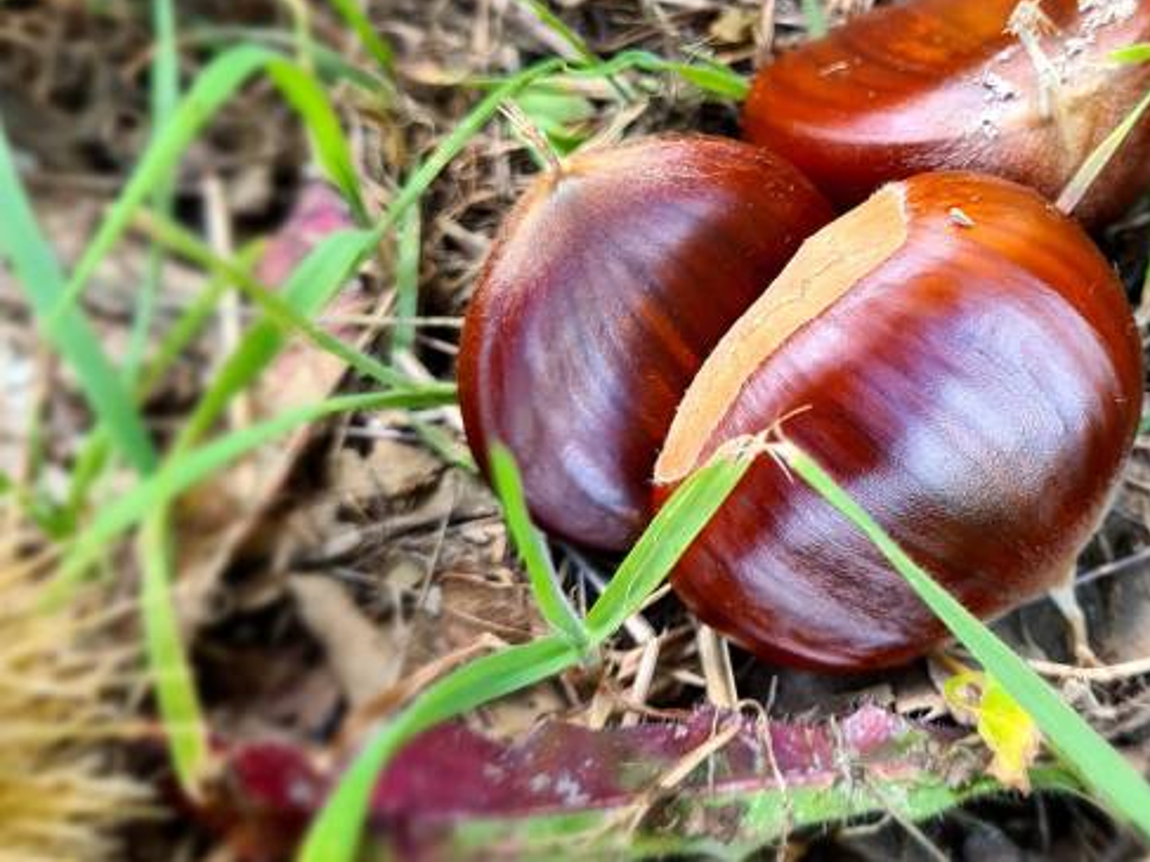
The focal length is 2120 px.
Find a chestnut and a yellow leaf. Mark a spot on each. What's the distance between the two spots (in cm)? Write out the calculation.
Chestnut: pixel (912, 419), depth ≈ 11.9 cm
Yellow leaf: pixel (997, 726), depth ≈ 12.4 cm
Gap across the image ≈ 1.9 cm
Depth gap = 12.4 - 11.9 = 0.5 cm
Total distance = sqrt(gap across the image^2 + depth gap^2) = sqrt(1.9^2 + 0.5^2) = 2.0 cm
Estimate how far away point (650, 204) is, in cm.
12.6
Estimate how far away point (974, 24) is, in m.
0.134
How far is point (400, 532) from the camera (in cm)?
14.3
